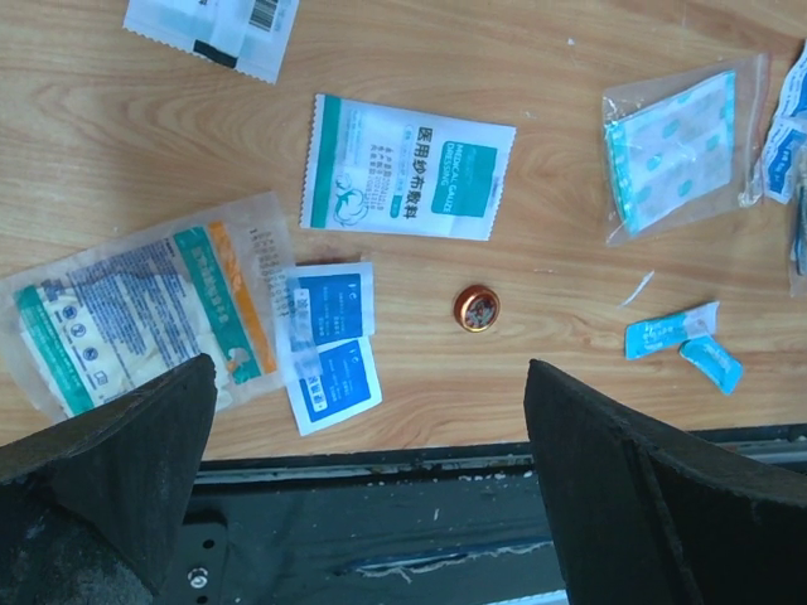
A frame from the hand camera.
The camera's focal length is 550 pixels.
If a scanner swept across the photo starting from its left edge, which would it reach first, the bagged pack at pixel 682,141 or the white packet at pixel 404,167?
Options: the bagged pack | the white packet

the white packet

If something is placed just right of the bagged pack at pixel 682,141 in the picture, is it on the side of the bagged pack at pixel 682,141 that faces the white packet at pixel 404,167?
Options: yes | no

no

